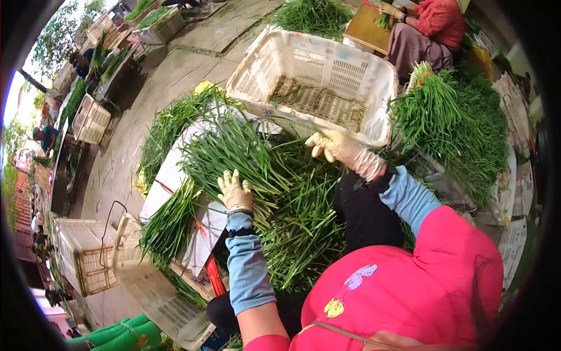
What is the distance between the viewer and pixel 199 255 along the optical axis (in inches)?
22.49

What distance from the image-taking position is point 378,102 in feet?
2.457

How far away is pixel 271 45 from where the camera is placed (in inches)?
31.33

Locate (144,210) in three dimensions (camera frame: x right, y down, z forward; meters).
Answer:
(-0.616, 0.209, 0.651)

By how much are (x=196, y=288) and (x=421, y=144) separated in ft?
3.268

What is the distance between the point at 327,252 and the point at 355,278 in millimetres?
325

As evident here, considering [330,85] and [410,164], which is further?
[330,85]

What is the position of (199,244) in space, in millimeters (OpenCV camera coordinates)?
(-285, 295, 581)

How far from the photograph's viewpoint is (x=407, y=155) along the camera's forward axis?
64.6 centimetres

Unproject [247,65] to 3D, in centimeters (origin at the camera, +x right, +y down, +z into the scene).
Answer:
(-13.0, -46.3, 73.1)

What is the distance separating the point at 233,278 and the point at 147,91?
1.689m

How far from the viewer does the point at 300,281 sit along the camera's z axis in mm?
525

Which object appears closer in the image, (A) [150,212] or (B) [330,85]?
(A) [150,212]

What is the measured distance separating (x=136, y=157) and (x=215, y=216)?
1023mm

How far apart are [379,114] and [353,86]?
30.8cm

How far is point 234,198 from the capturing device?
48.4cm

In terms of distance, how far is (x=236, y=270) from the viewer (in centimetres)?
34.0

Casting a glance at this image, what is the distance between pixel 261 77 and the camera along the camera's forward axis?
0.871 metres

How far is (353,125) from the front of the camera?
0.964m

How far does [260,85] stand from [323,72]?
372 millimetres
